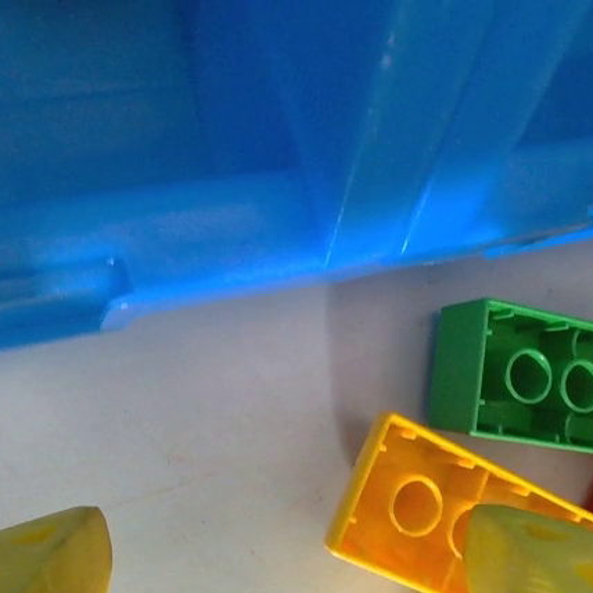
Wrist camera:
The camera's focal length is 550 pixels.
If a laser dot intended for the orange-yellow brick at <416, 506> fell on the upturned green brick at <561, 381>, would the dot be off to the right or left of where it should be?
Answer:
right
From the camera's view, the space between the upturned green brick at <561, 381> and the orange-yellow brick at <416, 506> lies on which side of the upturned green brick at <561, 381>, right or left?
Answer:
left
